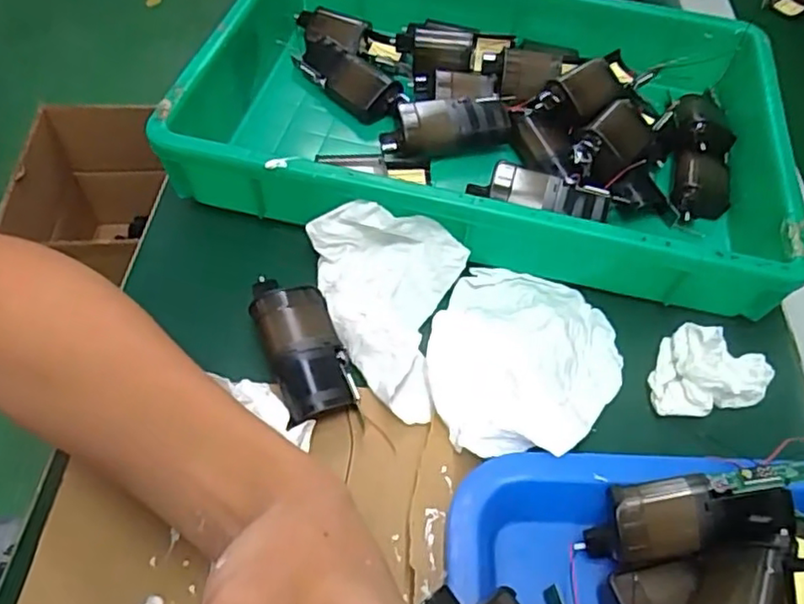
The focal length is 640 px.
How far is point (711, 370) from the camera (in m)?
0.323
